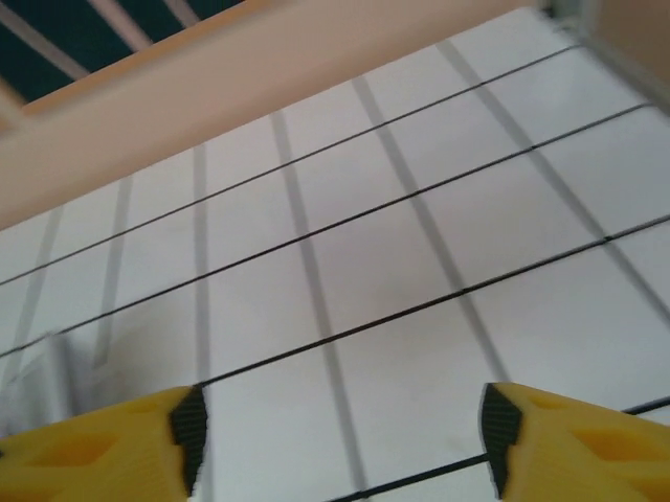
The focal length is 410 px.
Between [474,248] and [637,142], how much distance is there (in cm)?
14.9

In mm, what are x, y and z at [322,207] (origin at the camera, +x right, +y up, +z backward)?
(-10, 43, -371)

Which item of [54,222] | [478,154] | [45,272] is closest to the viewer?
[478,154]

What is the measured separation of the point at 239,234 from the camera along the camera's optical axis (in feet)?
1.262

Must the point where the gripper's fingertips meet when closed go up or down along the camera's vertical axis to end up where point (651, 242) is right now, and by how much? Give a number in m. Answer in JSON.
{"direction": "up", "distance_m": 0.043}

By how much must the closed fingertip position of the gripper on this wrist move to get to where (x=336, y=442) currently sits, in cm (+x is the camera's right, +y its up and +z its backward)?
(-0.1, -8.2, -16.3)

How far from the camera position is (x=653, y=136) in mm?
307

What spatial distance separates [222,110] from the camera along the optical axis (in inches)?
18.82

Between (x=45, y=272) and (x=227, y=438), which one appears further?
(x=45, y=272)

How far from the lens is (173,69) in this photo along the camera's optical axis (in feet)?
1.421

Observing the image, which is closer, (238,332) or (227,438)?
(227,438)

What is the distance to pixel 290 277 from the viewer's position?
1.110 ft

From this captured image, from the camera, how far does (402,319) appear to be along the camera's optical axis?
0.943 feet

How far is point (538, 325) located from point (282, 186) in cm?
25.6

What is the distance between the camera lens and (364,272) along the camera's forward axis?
319 mm

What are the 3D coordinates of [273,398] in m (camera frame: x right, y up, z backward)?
(-0.042, -0.099, -0.285)

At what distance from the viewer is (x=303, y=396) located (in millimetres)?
279

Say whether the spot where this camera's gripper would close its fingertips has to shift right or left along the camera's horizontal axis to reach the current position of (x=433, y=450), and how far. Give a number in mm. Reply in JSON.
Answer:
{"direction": "right", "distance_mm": 55}

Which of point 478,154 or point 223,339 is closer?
point 223,339

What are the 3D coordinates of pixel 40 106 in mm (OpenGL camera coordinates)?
(-312, 158, -433)

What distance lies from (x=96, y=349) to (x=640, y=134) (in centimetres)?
47.8

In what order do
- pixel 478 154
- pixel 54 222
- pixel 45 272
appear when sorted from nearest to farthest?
pixel 478 154 < pixel 45 272 < pixel 54 222

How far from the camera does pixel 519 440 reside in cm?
7.6

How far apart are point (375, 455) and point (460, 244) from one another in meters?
0.158

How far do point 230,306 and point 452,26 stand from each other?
1.267 feet

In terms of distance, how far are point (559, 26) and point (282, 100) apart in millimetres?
300

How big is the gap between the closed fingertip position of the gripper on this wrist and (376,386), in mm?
184
